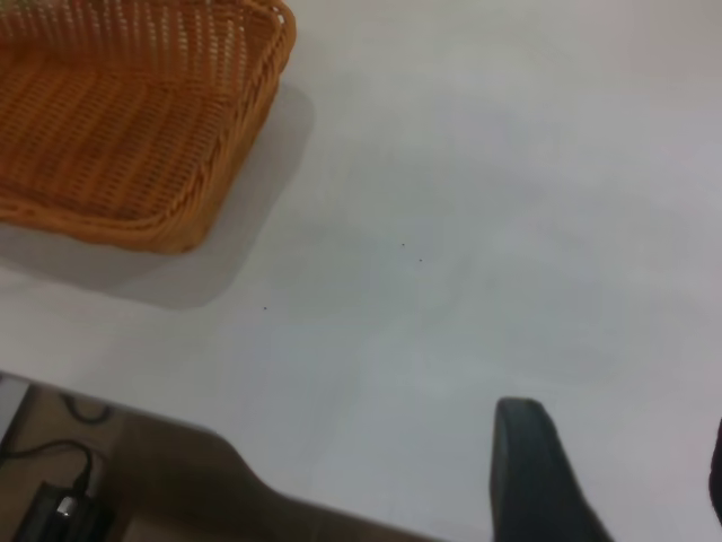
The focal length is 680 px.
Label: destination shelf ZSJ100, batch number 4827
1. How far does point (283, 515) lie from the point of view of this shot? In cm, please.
Approximately 107.8 cm
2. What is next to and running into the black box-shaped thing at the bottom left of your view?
A black cable
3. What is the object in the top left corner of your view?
It is a brown woven wicker basket.
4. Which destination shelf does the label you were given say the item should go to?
ZSJ100
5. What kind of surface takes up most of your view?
It is a smooth, white tabletop with a few small dark specks.
